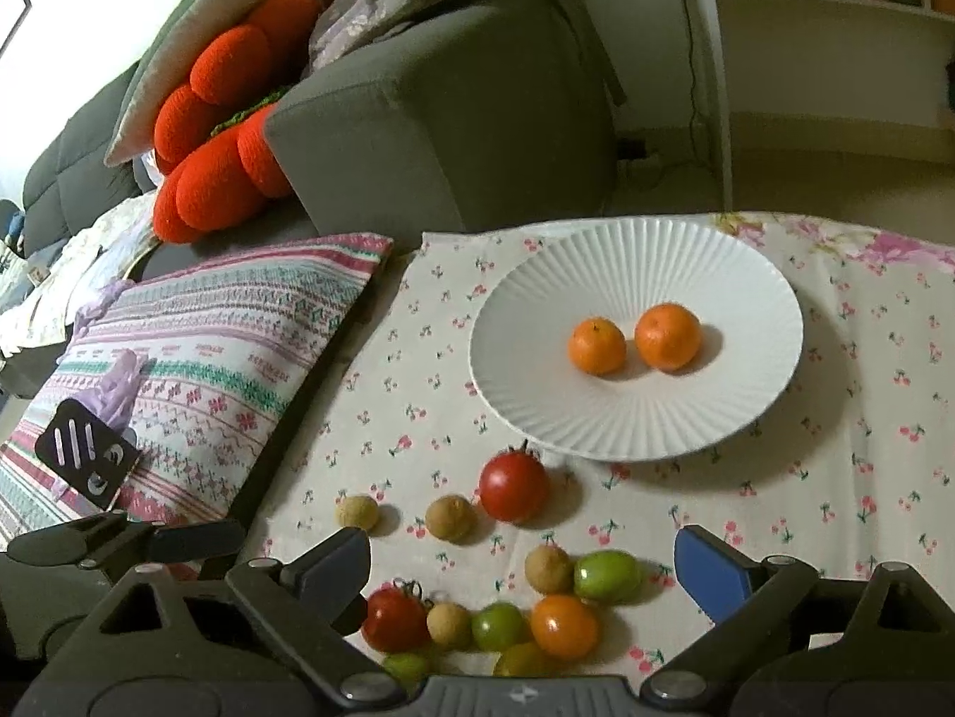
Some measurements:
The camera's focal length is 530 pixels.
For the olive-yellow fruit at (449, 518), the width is 0.03 metres.
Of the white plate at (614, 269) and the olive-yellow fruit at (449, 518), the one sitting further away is the white plate.
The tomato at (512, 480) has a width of 0.04 metres.
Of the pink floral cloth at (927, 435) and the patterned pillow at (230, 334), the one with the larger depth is the patterned pillow.
